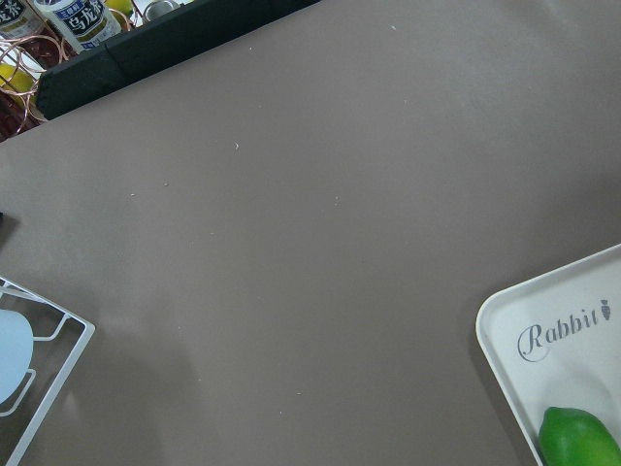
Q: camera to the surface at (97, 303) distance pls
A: 436 mm.
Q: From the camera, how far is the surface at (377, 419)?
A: 373 mm.
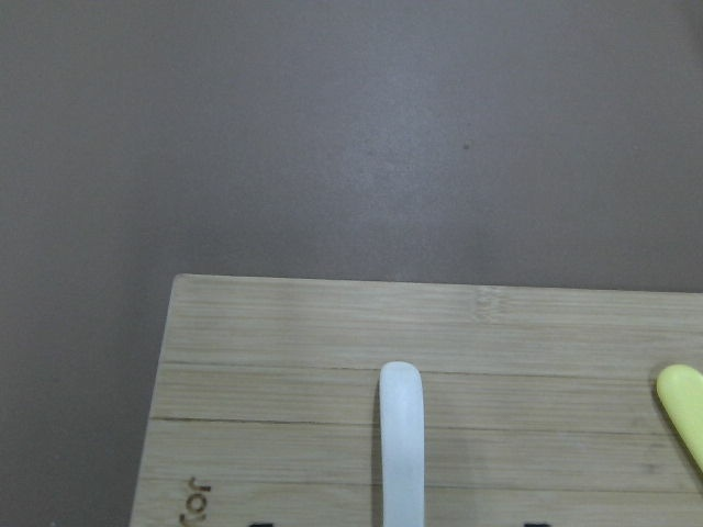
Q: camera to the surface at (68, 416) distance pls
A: 217 mm.
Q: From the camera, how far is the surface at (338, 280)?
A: 232 mm.
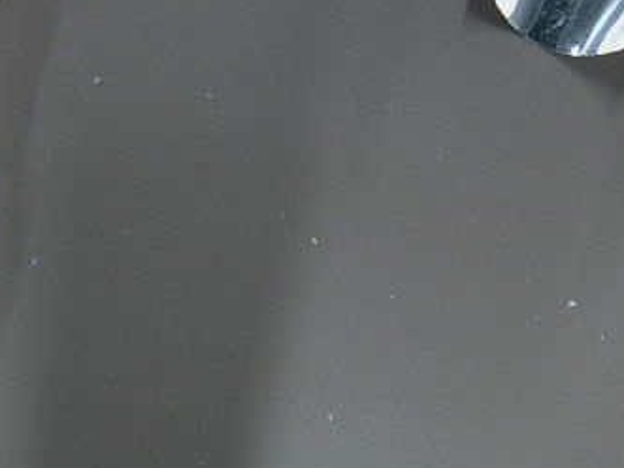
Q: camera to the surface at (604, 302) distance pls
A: 328 mm.
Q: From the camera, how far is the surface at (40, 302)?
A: 346 mm.
